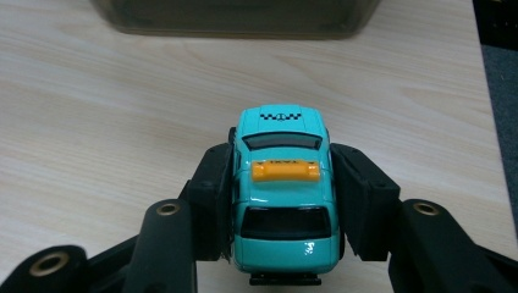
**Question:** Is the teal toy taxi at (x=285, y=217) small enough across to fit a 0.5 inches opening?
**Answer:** No

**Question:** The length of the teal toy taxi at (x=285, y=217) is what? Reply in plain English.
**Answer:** It's 2.2 inches long.

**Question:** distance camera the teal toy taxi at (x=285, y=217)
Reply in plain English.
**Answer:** I'd estimate 3.0 inches.

